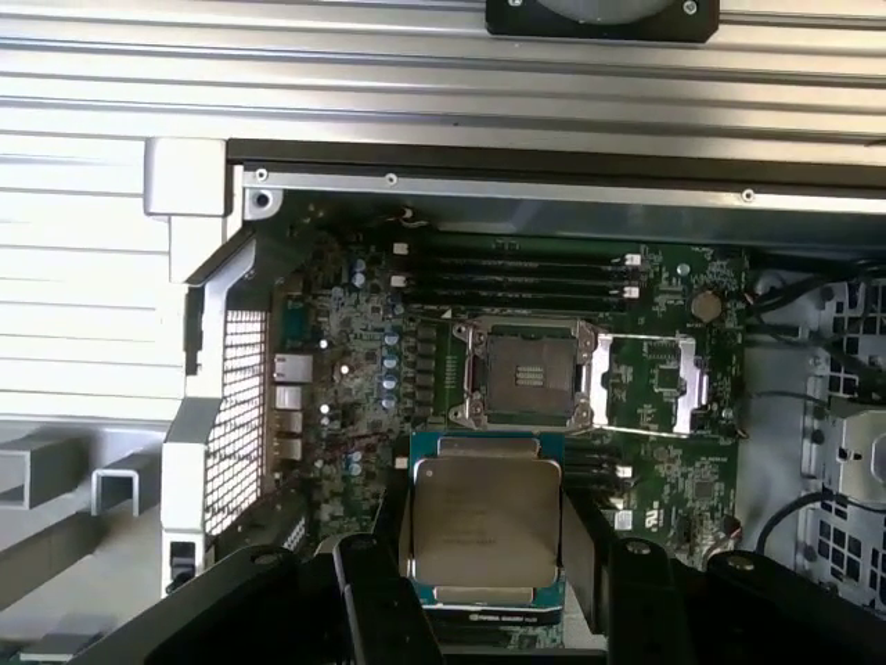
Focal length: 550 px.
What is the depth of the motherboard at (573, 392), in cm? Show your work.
Real size ~ 30.2 cm
Edge pixels: (274, 374), (737, 403)
Size in the image = sqrt((737 - 274)**2 + (403 - 374)**2) = 464 px
Depth = focal length * real size / size in the image = 550 * 30.2 / 464 = 35.8 cm
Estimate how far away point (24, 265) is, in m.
0.38
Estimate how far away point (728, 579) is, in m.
0.10
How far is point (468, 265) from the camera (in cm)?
35.9
